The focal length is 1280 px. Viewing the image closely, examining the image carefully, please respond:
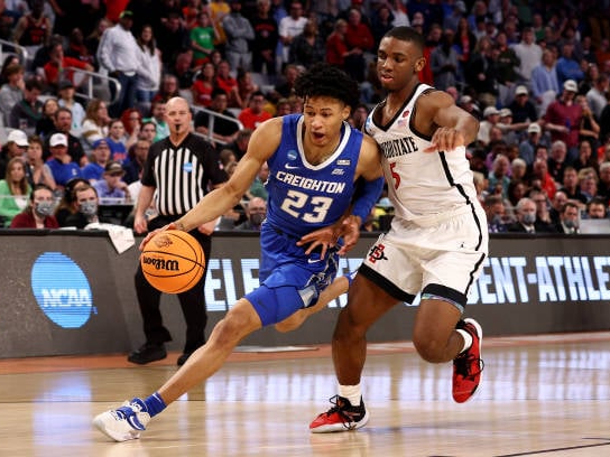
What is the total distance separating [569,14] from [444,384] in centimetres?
2206

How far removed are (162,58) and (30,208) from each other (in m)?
8.89

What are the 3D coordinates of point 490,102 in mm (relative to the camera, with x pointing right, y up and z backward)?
(3658, 2486, -25179)

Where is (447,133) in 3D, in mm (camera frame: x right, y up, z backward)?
(758, 503, -6774)

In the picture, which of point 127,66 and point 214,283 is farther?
point 127,66

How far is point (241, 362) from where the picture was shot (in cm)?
1189

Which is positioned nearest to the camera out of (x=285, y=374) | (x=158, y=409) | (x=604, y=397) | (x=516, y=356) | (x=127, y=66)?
(x=158, y=409)

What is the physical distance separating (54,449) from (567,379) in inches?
206

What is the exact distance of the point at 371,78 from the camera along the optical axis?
23.1 m

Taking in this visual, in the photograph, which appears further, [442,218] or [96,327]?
[96,327]

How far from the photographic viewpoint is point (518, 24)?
28.9 m

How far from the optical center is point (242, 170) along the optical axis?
23.7 feet

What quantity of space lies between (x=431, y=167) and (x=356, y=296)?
88 centimetres

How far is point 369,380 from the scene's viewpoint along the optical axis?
10253mm

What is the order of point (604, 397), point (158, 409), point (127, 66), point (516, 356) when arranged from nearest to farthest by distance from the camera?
point (158, 409) → point (604, 397) → point (516, 356) → point (127, 66)

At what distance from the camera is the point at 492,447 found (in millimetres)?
6459

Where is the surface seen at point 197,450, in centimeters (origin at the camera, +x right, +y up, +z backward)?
(-53, -110, -631)

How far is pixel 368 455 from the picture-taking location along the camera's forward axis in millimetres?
6299

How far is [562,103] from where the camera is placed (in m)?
24.9

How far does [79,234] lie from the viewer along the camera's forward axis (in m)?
12.3

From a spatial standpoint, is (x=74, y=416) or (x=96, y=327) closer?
(x=74, y=416)

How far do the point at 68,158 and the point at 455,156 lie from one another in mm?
9048

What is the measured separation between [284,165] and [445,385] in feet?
10.6
